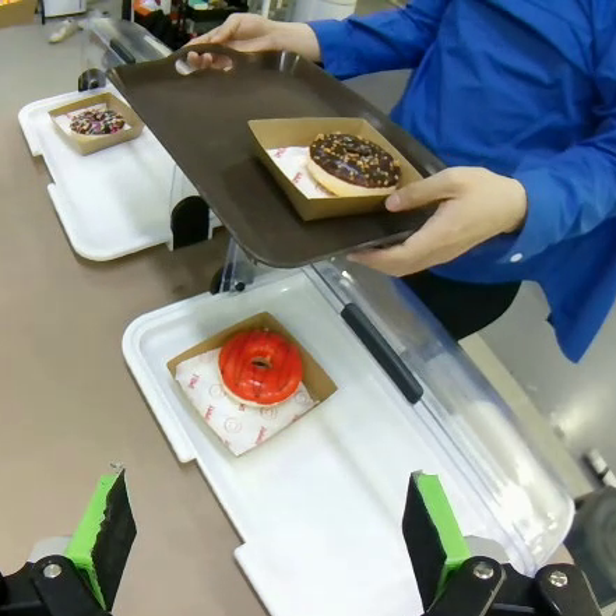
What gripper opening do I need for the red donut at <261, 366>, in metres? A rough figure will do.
Best guess: 0.09 m.
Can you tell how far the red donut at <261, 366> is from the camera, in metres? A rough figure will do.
It's 0.55 m away.
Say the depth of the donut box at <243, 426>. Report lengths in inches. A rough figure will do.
That's 21 in.
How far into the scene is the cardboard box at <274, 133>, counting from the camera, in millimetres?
That's 468 mm.
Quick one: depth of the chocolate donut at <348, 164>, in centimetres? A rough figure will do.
It's about 46 cm away.
